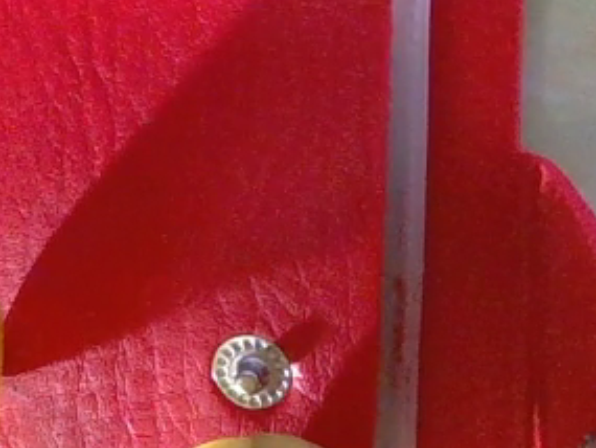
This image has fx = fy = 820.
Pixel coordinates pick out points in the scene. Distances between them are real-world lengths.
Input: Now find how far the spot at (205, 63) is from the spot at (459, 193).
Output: 3.2 cm
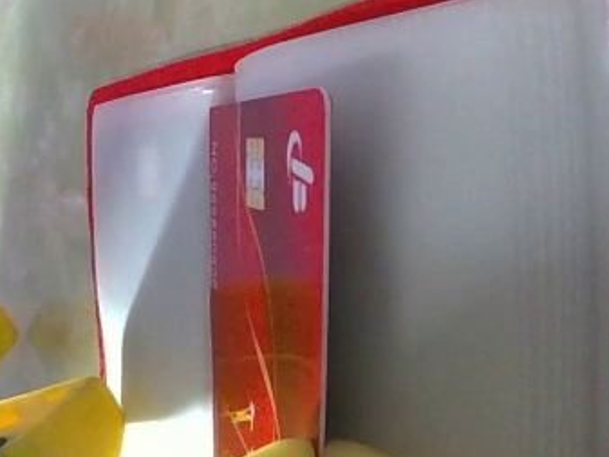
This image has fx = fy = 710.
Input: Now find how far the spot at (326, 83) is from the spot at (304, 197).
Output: 1.9 cm
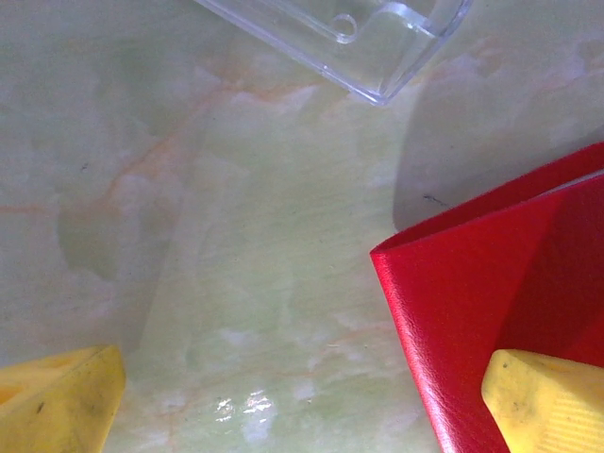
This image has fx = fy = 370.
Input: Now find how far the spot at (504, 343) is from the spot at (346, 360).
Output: 3.9 cm
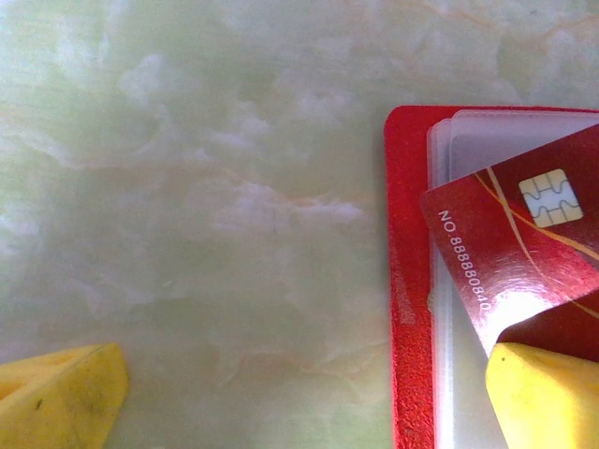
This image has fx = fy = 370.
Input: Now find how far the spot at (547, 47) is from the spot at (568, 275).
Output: 7.8 cm
